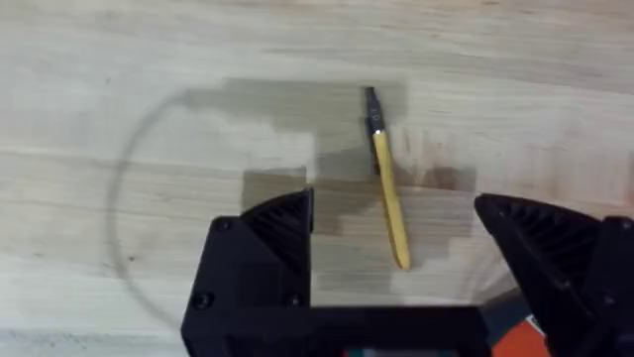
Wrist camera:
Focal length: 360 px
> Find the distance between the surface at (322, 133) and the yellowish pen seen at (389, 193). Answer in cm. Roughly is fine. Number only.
7
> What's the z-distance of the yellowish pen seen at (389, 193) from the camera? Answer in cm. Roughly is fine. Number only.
28
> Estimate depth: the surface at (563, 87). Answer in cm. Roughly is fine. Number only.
29
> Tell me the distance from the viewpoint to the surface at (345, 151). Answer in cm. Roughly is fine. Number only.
28
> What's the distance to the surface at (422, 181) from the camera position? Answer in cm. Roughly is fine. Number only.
29
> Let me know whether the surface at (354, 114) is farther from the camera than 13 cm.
Yes.
